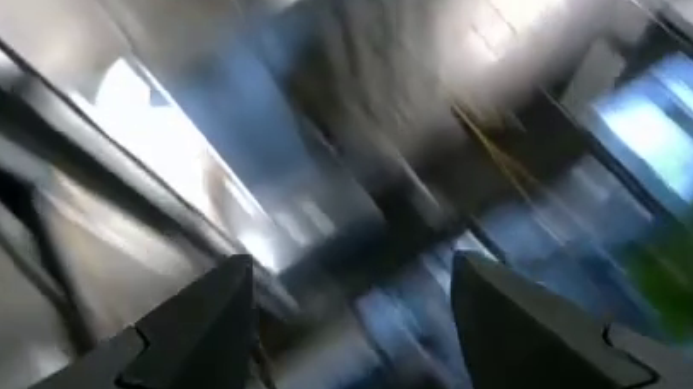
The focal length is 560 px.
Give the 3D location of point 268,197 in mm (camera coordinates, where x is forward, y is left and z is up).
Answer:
(3737, 529, -15)

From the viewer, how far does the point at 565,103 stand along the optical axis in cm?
498.8

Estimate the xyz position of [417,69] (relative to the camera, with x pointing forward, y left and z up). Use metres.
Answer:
(3.942, -0.490, 0.884)

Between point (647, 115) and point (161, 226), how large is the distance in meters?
4.141

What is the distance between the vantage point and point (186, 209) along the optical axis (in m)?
2.566

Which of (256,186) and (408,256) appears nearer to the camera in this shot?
(256,186)

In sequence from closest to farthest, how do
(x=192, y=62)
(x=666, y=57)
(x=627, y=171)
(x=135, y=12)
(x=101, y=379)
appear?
(x=101, y=379) < (x=135, y=12) < (x=192, y=62) < (x=666, y=57) < (x=627, y=171)

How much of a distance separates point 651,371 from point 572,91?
17.641ft

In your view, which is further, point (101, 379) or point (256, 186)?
point (256, 186)

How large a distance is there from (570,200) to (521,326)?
17.230ft

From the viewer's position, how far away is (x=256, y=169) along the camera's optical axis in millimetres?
3443

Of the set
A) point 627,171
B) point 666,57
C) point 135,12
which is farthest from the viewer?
point 627,171

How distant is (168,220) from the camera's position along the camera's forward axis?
245.7cm

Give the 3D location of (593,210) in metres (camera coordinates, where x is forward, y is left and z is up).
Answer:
(4.924, -2.114, -0.137)

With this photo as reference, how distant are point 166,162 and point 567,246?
3.613 metres

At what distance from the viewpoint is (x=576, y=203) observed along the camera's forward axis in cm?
495.3

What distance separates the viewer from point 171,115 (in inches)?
103.63

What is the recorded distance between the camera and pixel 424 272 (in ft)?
17.271

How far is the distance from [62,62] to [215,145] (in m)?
1.041

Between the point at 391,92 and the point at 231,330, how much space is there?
4.007 m

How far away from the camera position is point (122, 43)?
229.4cm

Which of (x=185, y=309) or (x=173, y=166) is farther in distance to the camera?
(x=173, y=166)

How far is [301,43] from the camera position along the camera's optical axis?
3050 millimetres
